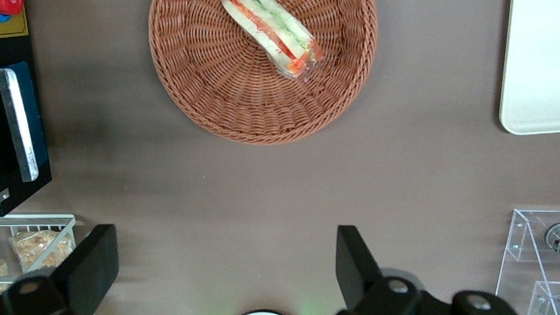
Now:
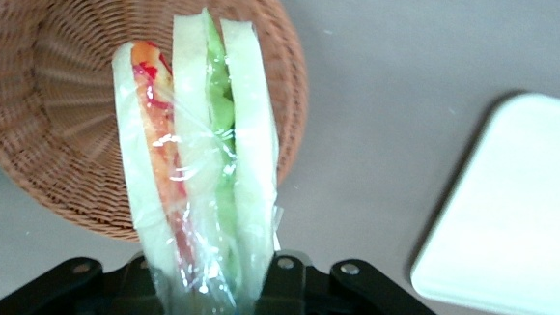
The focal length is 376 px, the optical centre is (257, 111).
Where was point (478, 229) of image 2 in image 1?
[542, 64]
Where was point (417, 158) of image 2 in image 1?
[469, 23]
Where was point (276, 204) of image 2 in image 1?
[374, 95]
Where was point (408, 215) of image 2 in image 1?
[480, 72]
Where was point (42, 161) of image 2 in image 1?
[209, 106]
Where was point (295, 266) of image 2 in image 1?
on the gripper
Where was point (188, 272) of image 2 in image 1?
moved
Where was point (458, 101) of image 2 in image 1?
out of view
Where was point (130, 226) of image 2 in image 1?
[279, 132]
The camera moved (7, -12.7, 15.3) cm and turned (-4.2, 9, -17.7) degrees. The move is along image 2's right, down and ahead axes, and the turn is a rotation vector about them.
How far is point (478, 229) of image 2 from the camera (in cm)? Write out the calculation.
Match in image 1: (542, 64)
Lens distortion: small
Without the rotation = (542, 64) rotated by (4.2, -9, 17.7) degrees = (464, 115)
Shift in y = 115 - 229 = -114 px
Pixels from centre = 115 - 111 = 4 px
Depth = (focal length * move down - pixels from centre * move ahead) / shift = (376 * (-12.7) - 4 * 15.3) / (-114) = (-4775.2 - 61.2) / (-114) = -4836.4 / (-114) = 42.4 cm
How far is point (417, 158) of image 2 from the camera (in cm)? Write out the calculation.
Match in image 1: (469, 23)
Lens distortion: small
Without the rotation = (469, 23) rotated by (4.2, -9, 17.7) degrees = (419, 58)
Shift in y = 58 - 158 = -100 px
Pixels from centre = 58 - 111 = -53 px
Depth = (focal length * move down - pixels from centre * move ahead) / shift = (376 * (-12.7) - (-53) * 15.3) / (-100) = (-4775.2 - (-810.9)) / (-100) = -3964.3 / (-100) = 39.6 cm
